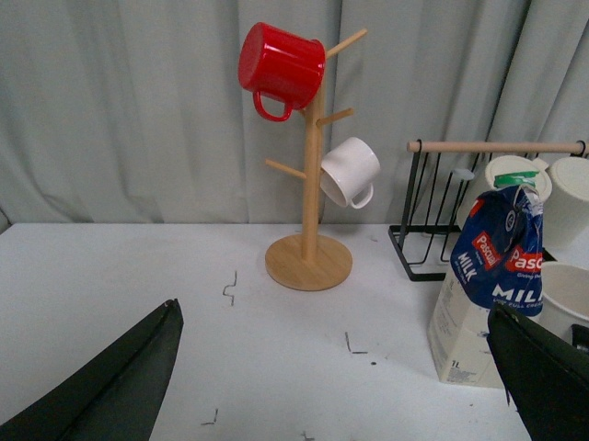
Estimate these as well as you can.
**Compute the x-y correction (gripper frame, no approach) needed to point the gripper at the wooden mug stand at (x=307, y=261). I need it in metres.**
Move 0.010 metres to the right and 0.236 metres down.

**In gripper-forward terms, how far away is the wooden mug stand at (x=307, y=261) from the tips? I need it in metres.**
0.351 metres in the pointing direction.

